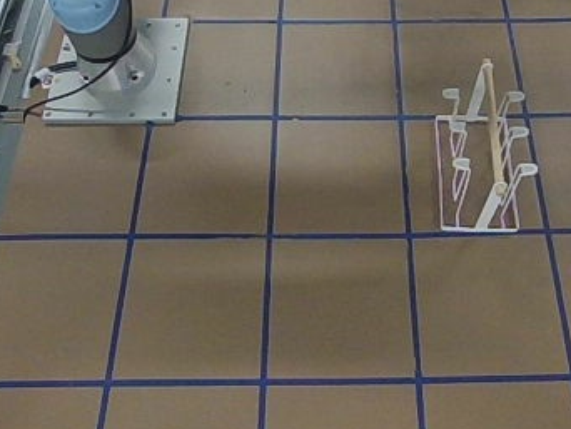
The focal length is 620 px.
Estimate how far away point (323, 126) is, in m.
1.172
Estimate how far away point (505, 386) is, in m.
0.937
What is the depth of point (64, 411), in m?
0.927
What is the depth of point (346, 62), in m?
1.245
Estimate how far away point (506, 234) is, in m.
1.060
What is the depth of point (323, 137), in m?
1.161
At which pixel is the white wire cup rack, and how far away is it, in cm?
(480, 174), 111.5 cm
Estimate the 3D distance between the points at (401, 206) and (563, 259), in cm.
28.5
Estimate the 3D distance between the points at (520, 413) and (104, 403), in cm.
62.6
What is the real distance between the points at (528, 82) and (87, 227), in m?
0.869
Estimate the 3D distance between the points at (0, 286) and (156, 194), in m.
0.288
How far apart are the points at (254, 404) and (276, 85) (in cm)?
58.6
